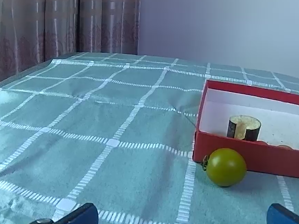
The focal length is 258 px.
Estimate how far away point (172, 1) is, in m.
1.17
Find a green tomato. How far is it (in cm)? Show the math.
Location: (225, 167)
Edge pixels: (207, 175), (244, 159)
Size in pixels = √((244 − 207)² + (175 − 159)²) = 40 px
Physical size ≈ 3.5 cm
Distance from the camera = focal length × physical size / size in pixels = 258 × 3.5 / 40 = 22.6 cm
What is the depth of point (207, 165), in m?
0.22
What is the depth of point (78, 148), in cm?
25.5
